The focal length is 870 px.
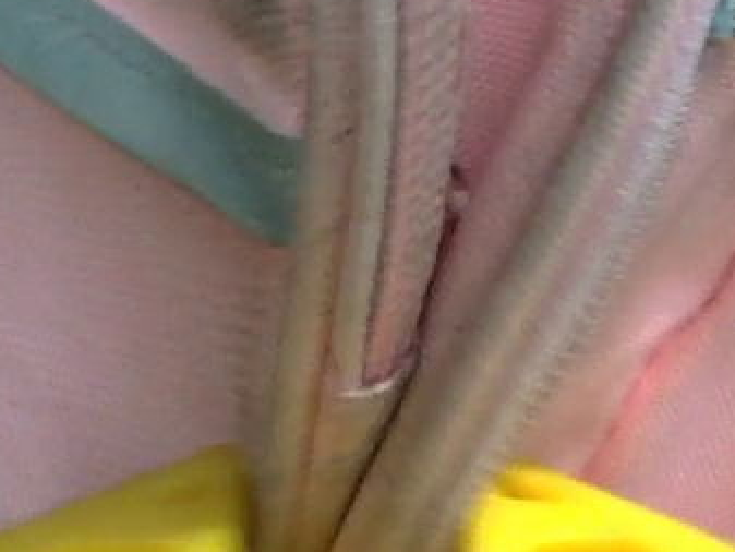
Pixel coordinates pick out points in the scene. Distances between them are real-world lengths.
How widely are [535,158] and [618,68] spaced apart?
0.036 ft

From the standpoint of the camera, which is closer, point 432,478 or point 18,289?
point 432,478

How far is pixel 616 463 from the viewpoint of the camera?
10.6cm

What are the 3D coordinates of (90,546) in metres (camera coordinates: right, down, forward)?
(-0.023, 0.022, 0.073)

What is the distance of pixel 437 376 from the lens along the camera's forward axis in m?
0.08

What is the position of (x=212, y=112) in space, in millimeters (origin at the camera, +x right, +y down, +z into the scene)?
(-16, -17, 89)

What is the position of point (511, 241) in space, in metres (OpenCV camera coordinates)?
(0.013, -0.003, 0.080)

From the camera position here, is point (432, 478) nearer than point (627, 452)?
Yes

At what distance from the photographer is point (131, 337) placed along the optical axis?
101 mm

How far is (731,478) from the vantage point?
0.351ft

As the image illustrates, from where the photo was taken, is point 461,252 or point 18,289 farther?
point 18,289

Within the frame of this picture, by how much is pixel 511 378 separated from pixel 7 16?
0.07 metres

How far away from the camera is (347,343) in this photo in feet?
0.26

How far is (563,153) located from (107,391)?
0.06 meters

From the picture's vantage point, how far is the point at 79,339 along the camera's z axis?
4.12 inches

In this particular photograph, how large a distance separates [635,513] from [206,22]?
6.2cm

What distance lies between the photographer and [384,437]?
3.26 inches

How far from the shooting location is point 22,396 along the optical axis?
0.11m

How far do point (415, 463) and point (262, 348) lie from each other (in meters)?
0.02

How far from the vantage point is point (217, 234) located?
0.09 metres

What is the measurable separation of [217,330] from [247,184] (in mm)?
18
